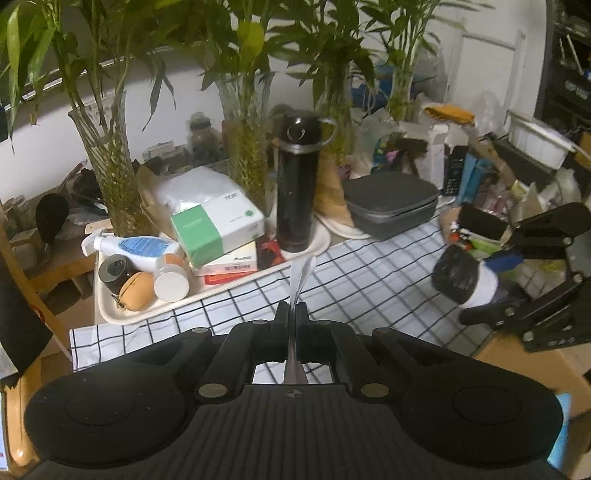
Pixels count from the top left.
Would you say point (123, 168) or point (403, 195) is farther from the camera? Point (403, 195).
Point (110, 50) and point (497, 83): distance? 137.4 centimeters.
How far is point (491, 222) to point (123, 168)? 77.5 centimeters.
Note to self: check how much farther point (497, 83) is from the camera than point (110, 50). 53.0 centimeters.
